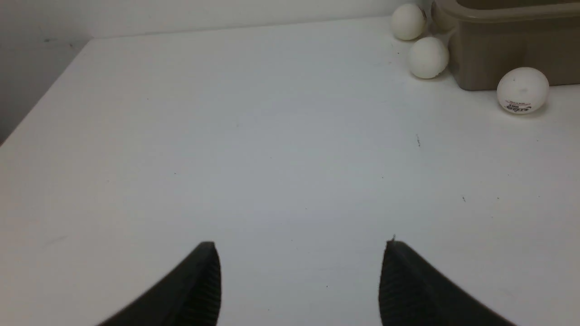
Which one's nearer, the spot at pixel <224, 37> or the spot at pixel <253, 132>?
spot at pixel <253, 132>
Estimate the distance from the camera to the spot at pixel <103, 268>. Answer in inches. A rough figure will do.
11
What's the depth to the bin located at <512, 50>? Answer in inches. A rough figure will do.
14
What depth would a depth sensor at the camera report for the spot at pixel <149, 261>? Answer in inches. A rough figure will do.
11
